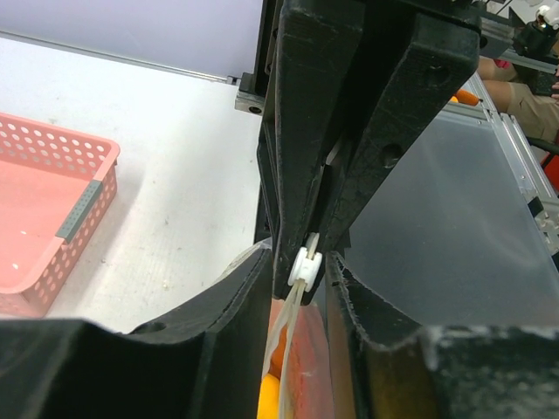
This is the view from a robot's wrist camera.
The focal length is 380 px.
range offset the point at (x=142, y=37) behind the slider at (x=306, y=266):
587 millimeters
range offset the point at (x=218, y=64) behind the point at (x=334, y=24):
670 millimeters
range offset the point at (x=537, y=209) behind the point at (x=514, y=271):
90 millimeters
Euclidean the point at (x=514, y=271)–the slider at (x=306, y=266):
567 millimeters
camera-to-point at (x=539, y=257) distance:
606 millimeters
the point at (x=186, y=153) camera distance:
602 millimeters
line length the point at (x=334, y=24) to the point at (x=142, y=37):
748 millimeters
